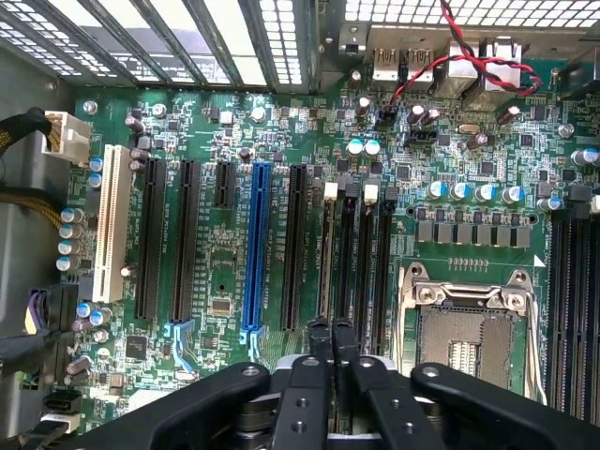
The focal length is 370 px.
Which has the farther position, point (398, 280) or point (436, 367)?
point (398, 280)

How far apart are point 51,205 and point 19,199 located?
0.02 m

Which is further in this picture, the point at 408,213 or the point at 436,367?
the point at 408,213

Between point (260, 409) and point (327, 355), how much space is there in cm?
3.5

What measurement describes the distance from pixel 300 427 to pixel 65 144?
0.623 feet

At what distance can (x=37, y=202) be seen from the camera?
195 millimetres

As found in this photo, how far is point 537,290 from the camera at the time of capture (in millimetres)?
198

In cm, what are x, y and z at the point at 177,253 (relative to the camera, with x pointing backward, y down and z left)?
(-20.5, 1.4, 6.8)

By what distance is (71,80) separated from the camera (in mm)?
209

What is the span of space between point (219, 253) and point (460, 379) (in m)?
0.14

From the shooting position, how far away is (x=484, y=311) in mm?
197

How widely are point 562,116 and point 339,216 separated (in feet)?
0.44

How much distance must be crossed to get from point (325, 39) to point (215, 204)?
103mm

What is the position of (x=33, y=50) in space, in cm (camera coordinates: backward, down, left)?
(-17.6, -8.7, 12.9)

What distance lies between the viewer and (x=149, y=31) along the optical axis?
15.6 centimetres

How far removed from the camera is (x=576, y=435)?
0.07 m

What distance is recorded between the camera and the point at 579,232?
195mm

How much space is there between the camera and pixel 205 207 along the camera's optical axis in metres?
0.21

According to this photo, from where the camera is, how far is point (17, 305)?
0.628ft

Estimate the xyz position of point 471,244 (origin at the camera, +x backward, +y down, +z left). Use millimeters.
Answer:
(-199, 8, -93)

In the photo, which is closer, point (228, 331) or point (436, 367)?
point (436, 367)
